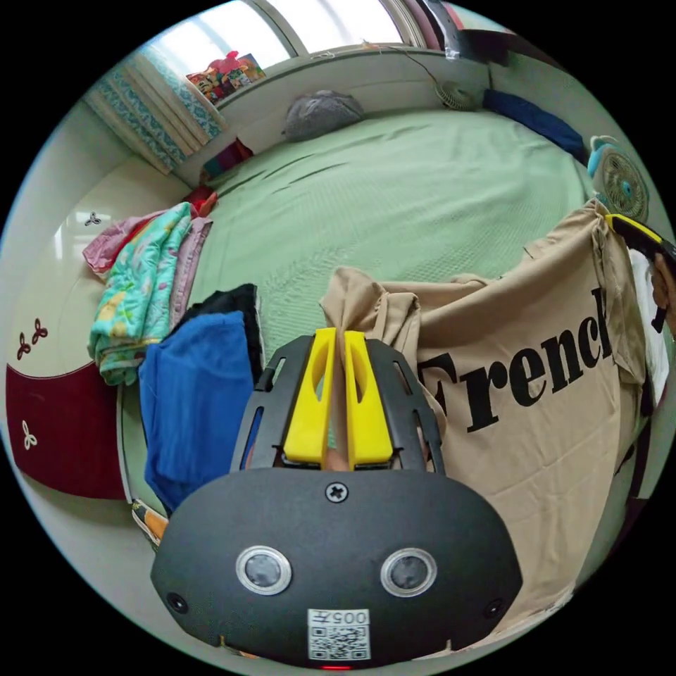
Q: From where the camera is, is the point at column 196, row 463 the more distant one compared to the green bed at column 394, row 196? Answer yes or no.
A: no
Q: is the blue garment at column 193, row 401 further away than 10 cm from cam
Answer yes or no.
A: yes
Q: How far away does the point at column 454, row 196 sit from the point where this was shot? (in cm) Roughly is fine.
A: approx. 29 cm
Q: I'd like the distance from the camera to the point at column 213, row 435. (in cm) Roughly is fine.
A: approx. 21 cm
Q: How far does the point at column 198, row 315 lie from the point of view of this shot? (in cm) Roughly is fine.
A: approx. 28 cm
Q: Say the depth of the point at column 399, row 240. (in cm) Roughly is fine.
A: approx. 29 cm
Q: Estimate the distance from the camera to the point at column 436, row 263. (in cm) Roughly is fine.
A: approx. 26 cm
